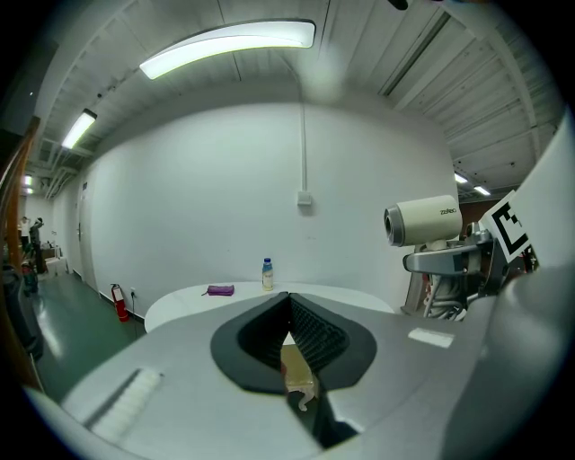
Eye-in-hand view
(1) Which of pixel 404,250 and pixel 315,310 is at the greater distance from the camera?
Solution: pixel 404,250
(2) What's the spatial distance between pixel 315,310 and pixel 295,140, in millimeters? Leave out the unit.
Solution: 1152
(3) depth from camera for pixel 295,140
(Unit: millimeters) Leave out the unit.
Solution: 958
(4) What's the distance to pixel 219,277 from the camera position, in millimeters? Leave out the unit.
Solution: 948
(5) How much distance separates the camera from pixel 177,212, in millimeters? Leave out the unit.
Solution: 947
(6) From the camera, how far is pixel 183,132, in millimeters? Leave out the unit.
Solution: 947
